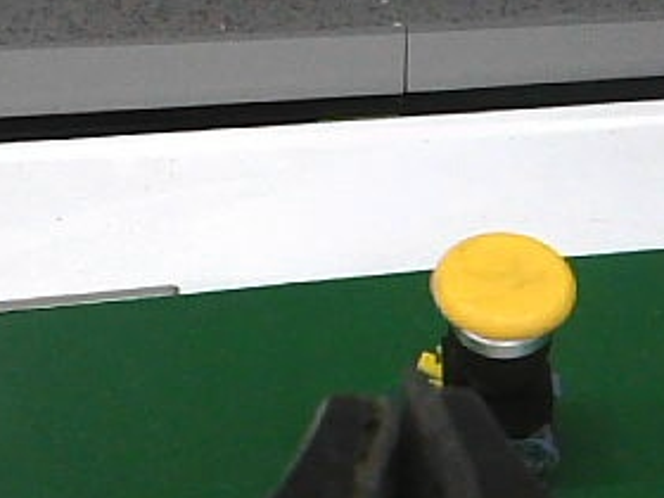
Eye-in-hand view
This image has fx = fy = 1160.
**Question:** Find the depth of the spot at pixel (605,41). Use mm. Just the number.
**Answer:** 587

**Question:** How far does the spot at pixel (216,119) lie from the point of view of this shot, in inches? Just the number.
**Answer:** 24.0

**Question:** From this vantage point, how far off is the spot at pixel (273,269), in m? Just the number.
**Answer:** 0.521

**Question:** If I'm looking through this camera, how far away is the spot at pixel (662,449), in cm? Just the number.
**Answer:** 35.5

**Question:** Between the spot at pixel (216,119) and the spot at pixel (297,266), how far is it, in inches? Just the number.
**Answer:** 4.8

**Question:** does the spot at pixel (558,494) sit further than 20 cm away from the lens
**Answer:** Yes.

